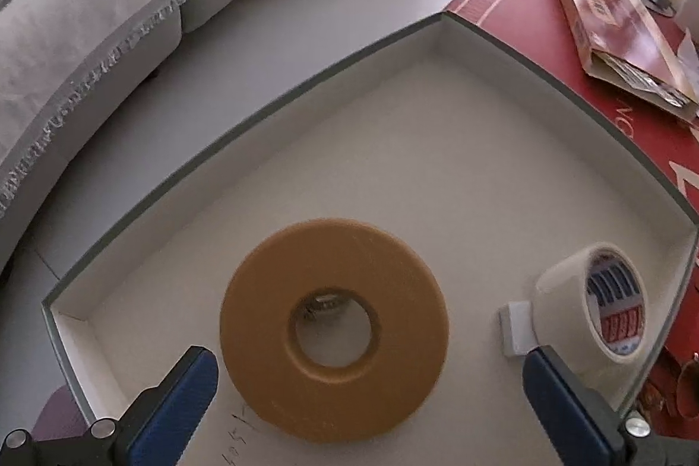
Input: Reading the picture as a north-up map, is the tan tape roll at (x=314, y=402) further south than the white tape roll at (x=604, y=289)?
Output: yes
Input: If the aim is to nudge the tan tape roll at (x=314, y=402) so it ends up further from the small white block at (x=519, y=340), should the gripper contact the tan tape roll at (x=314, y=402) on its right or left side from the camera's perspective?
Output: right
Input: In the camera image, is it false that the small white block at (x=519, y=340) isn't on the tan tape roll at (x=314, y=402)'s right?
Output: yes
